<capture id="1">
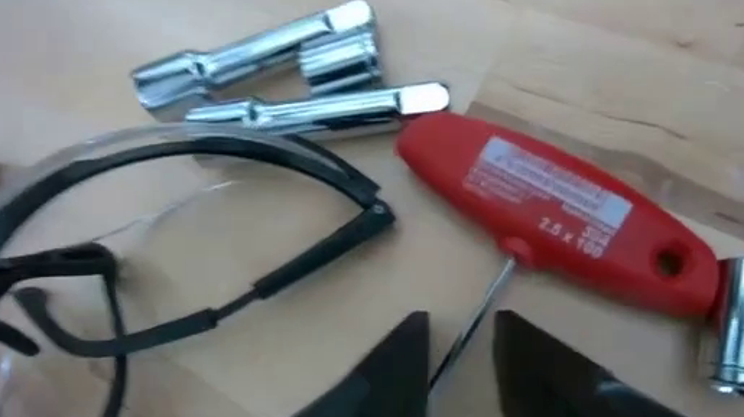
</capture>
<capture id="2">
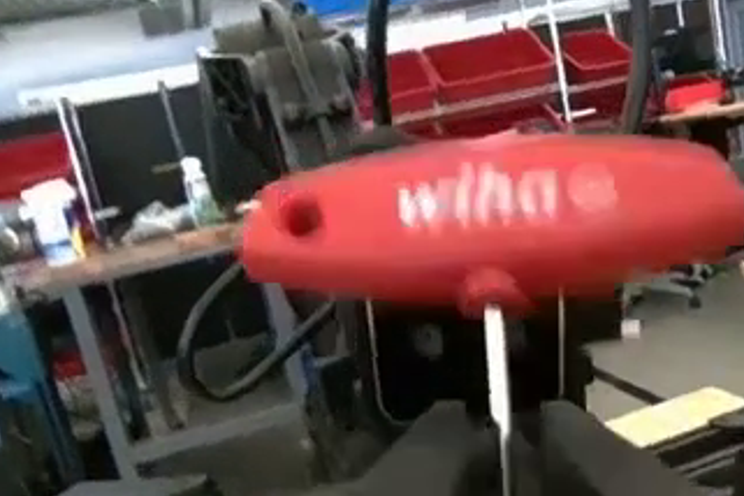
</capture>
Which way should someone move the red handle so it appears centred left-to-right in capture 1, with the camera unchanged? left
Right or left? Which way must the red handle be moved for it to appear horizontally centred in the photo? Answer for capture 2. left
